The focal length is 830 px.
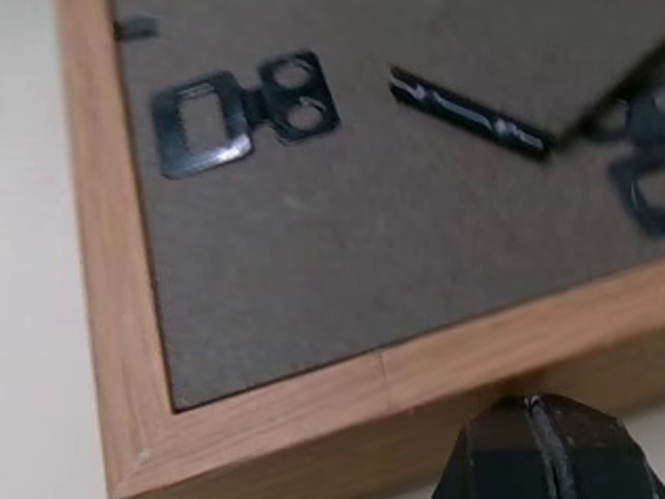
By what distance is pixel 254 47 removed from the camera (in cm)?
14.7

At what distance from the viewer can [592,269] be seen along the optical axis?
0.344 ft

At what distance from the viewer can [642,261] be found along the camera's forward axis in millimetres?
105

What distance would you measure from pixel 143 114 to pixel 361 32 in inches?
1.51

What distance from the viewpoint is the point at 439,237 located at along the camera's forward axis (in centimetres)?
11.3

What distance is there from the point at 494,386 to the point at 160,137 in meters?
0.068

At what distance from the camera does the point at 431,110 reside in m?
0.129

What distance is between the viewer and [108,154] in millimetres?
133

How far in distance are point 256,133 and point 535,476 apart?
3.17 inches

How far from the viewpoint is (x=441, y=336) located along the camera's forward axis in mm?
99

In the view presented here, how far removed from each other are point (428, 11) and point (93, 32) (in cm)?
5.8

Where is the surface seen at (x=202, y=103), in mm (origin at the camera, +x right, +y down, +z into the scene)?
(-20, -23, 140)

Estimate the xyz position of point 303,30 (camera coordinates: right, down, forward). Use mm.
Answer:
(-4, -37, 148)

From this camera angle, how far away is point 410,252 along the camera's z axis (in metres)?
0.112

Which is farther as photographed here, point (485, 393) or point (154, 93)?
point (154, 93)

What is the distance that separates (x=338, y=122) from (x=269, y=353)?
0.143 feet

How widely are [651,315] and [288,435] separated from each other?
47 millimetres

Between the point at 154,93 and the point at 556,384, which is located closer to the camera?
the point at 556,384

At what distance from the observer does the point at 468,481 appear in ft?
0.229

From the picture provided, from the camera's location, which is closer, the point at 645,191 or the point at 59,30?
the point at 645,191

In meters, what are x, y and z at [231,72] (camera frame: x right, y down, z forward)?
(-0.016, -0.029, 0.144)
